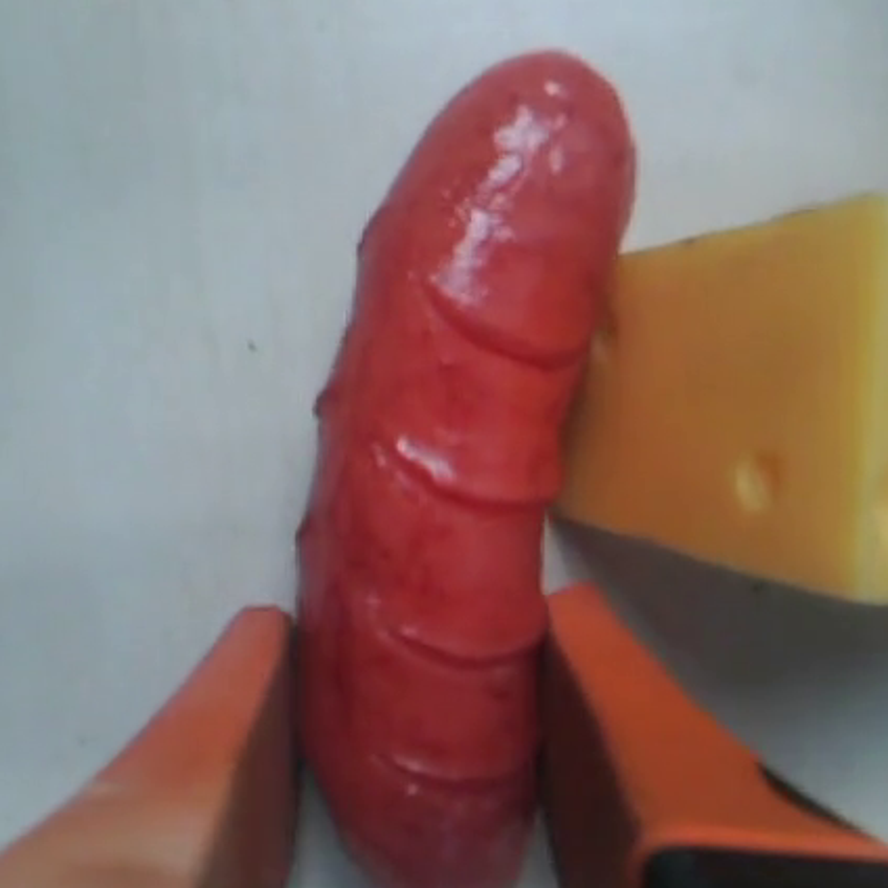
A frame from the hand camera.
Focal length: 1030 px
1. Would you say the red sausage at pixel [468, 361] is wider than 0.01 m?
Yes
2. how far away is the red sausage at pixel [468, 361] from the camera in this shot
Round it.
Roughly 0.10 m
3. If you measured straight from the red sausage at pixel [468, 361] to the yellow cheese at pixel [813, 405] with a ruler, what would you get? Round it.
Roughly 0.03 m
